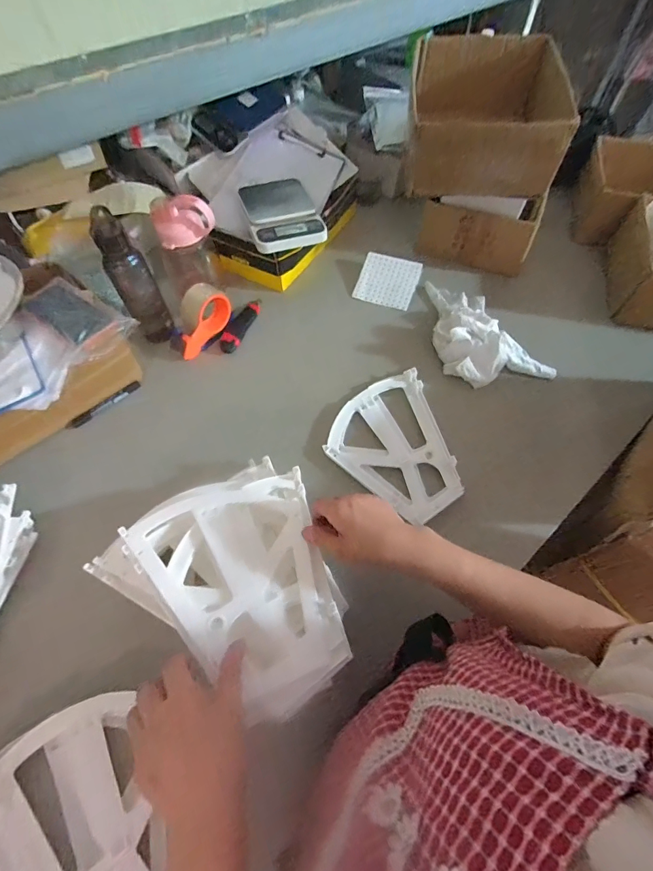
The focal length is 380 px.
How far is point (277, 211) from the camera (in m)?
0.78
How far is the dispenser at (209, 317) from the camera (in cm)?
73.5
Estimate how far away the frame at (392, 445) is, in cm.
64.9
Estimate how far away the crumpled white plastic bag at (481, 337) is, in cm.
75.1
